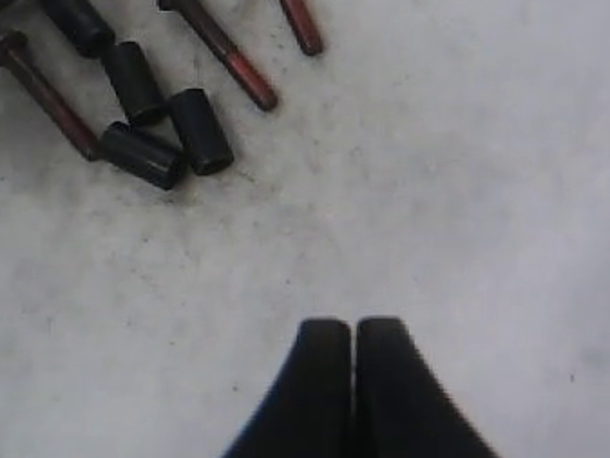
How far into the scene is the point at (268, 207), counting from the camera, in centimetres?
about 37.3 cm

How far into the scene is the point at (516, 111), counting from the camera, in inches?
about 13.8 in

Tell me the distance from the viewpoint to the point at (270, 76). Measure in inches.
about 14.9 in

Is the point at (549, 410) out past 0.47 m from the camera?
no

